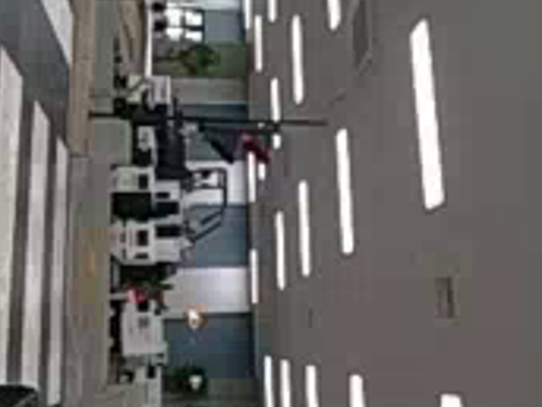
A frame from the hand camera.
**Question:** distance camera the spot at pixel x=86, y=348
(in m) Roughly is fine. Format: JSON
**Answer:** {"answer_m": 6.83}

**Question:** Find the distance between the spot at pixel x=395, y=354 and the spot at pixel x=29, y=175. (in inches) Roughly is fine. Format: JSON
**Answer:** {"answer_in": 119}

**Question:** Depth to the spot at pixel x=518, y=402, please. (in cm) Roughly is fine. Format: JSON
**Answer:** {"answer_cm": 334}

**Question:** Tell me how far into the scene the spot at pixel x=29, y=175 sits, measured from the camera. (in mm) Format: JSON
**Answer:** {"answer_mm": 4924}

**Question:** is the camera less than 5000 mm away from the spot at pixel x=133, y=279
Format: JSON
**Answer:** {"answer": false}

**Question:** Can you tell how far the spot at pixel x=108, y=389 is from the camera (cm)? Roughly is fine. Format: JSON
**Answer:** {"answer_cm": 751}

